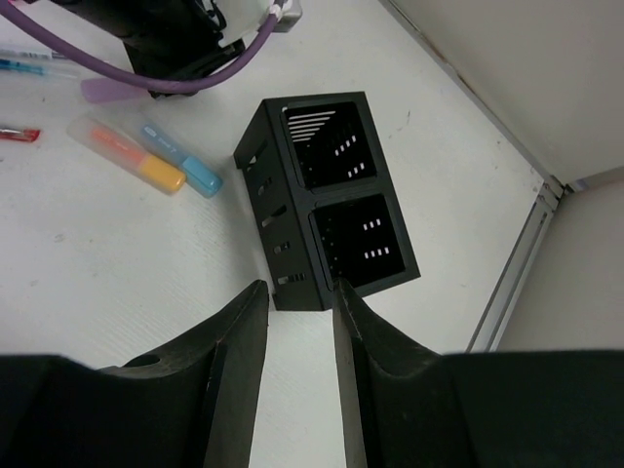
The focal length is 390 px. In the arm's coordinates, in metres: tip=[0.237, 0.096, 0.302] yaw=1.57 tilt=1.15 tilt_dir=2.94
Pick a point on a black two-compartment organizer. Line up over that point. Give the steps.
Black two-compartment organizer: pixel (310, 160)
Where the gripper would land: (204, 315)
Offset right in the image ~ 0.111 m
Offset up in the image ~ 0.181 m
Image right, in the arm's axes = (cos(yaw), sin(yaw)) = (cos(1.57), sin(1.57)) = (0.001, 1.000)
Image up, in the arm's axes = (-sin(yaw), cos(yaw)) = (-1.000, 0.001)
Move = offset right * image right + offset up * image up = 0.111 * (0.001, 1.000) + 0.181 * (-1.000, 0.001) = (-0.181, 0.111) m
Target = tip + move = (0.237, 0.096) + (-0.181, 0.111) = (0.056, 0.207) m
Length of the move = sqrt((-0.181)**2 + 0.111**2) = 0.212 m
Lined up to begin with (within 0.02 m)? 0.212 >= 0.02, so no
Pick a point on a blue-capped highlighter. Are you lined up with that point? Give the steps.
Blue-capped highlighter: pixel (139, 127)
Where the gripper would land: (204, 315)
Offset right in the image ~ -0.079 m
Offset up in the image ~ 0.197 m
Image right, in the arm's axes = (cos(yaw), sin(yaw)) = (cos(1.57), sin(1.57)) = (0.001, 1.000)
Image up, in the arm's axes = (-sin(yaw), cos(yaw)) = (-1.000, 0.001)
Move = offset right * image right + offset up * image up = -0.079 * (0.001, 1.000) + 0.197 * (-1.000, 0.001) = (-0.197, -0.079) m
Target = tip + move = (0.237, 0.096) + (-0.197, -0.079) = (0.040, 0.017) m
Length of the move = sqrt((-0.197)**2 + (-0.079)**2) = 0.212 m
Lined up (within 0.02 m)? 0.212 >= 0.02, so no
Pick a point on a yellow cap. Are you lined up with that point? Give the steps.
Yellow cap: pixel (170, 179)
Where the gripper would land: (204, 315)
Offset right in the image ~ -0.044 m
Offset up in the image ~ 0.136 m
Image right, in the arm's axes = (cos(yaw), sin(yaw)) = (cos(1.57), sin(1.57)) = (0.001, 1.000)
Image up, in the arm's axes = (-sin(yaw), cos(yaw)) = (-1.000, 0.001)
Move = offset right * image right + offset up * image up = -0.044 * (0.001, 1.000) + 0.136 * (-1.000, 0.001) = (-0.136, -0.044) m
Target = tip + move = (0.237, 0.096) + (-0.136, -0.044) = (0.101, 0.052) m
Length of the move = sqrt((-0.136)**2 + (-0.044)**2) = 0.143 m
Lined up (within 0.02 m)? 0.143 >= 0.02, so no
